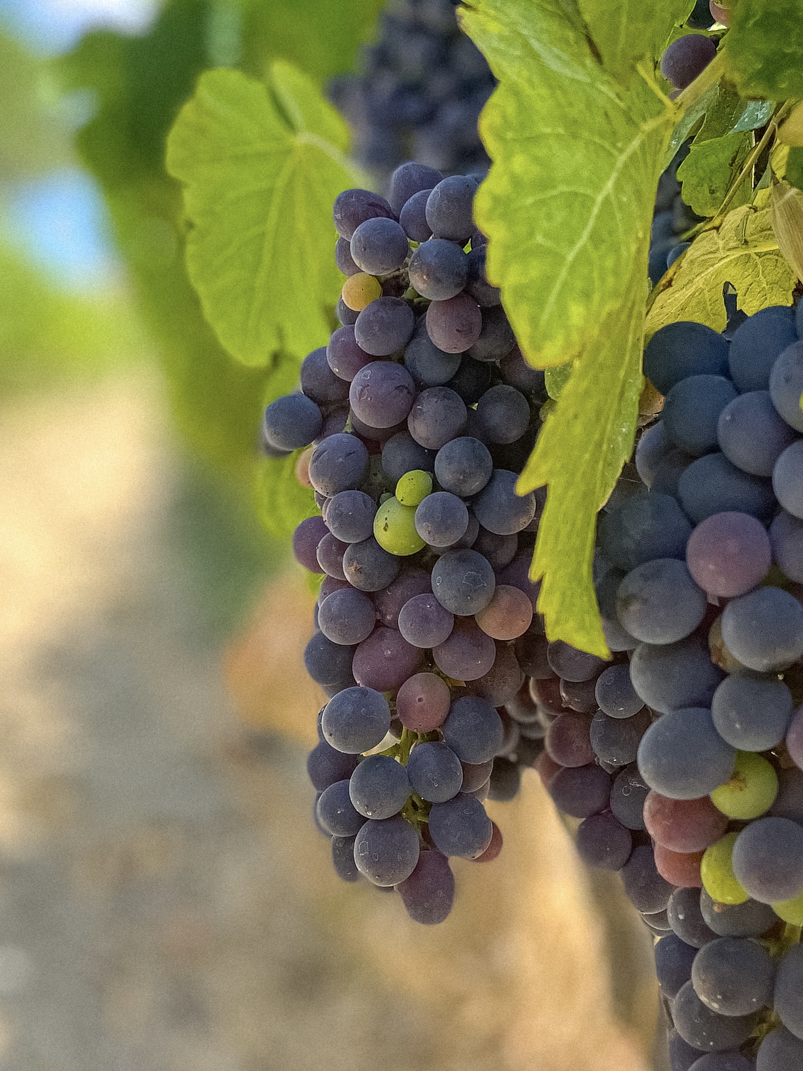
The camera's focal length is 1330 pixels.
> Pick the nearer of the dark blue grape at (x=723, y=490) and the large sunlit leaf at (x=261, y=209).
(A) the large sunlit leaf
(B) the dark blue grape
(B) the dark blue grape
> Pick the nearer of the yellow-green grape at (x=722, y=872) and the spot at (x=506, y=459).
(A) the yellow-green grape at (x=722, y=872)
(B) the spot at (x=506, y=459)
(A) the yellow-green grape at (x=722, y=872)
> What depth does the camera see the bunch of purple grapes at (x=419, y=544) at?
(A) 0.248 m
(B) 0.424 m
(A) 0.248 m
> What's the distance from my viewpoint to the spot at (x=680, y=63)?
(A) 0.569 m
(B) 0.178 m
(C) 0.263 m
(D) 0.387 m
(C) 0.263 m
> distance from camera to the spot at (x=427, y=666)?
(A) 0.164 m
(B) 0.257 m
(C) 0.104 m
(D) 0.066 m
(B) 0.257 m
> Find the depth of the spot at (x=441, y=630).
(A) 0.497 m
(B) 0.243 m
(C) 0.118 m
(B) 0.243 m
